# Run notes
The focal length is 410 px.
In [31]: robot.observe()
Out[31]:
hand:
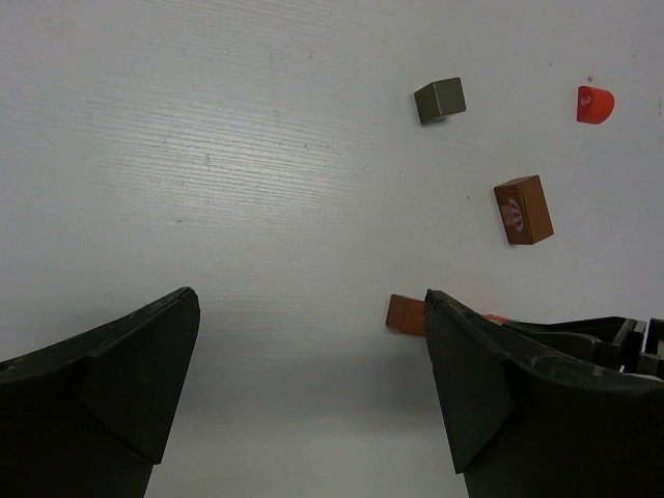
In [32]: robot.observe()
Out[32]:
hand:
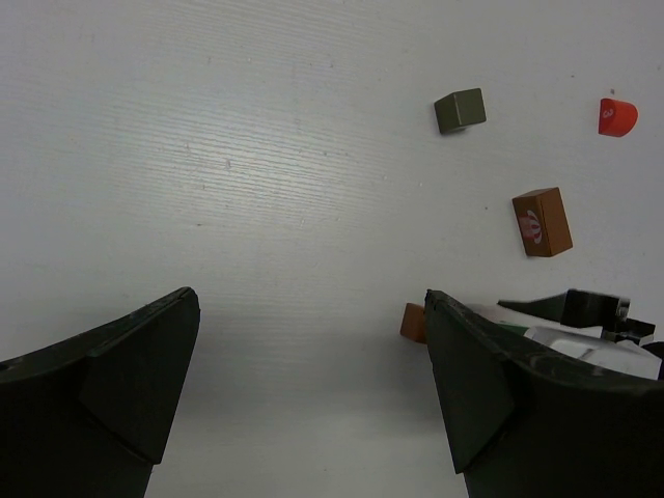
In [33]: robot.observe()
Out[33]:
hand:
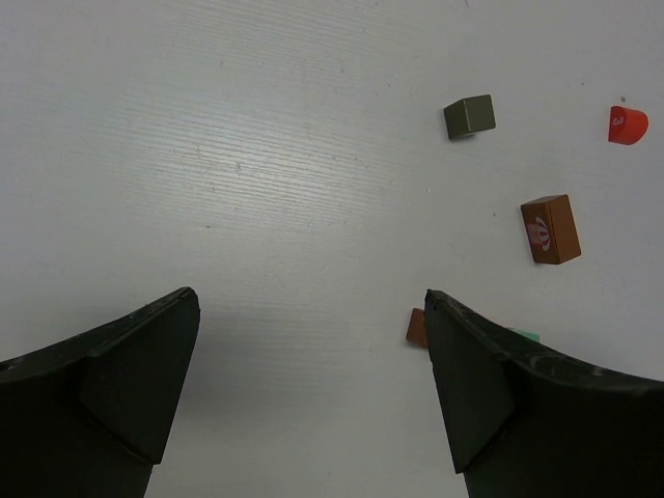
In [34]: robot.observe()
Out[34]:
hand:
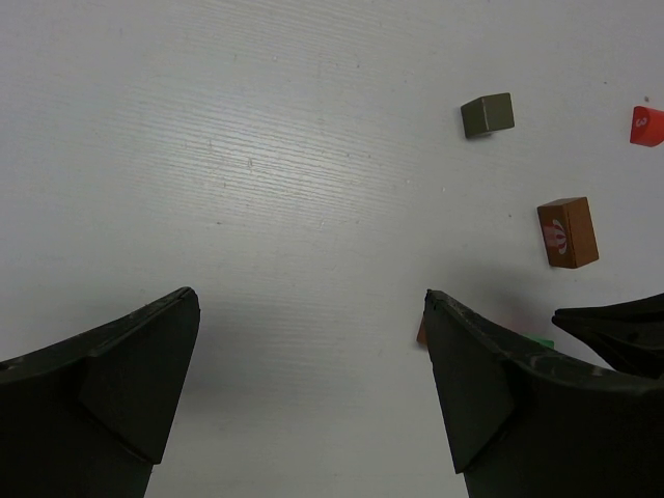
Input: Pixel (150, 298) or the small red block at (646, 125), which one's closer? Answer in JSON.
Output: {"estimate": "pixel (150, 298)"}
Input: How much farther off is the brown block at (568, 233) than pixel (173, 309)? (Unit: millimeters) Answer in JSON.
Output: {"estimate_mm": 234}
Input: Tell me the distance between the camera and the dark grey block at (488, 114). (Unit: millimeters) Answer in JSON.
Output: {"estimate_mm": 330}
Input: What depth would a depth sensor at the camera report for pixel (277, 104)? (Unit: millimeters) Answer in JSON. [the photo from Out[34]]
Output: {"estimate_mm": 316}
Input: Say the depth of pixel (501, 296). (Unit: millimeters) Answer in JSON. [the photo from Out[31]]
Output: {"estimate_mm": 406}
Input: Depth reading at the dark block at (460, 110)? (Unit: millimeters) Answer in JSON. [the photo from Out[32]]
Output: {"estimate_mm": 339}
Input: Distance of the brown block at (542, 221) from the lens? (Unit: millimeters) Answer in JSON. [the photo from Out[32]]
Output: {"estimate_mm": 370}
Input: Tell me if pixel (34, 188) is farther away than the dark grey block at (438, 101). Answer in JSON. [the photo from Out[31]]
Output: {"estimate": false}
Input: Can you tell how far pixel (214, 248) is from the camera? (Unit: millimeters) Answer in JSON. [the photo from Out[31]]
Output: {"estimate_mm": 316}
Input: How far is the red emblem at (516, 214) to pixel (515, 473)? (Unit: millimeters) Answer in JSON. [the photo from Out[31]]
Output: {"estimate_mm": 345}
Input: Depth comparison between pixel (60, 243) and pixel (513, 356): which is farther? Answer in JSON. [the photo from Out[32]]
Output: {"estimate": "pixel (60, 243)"}
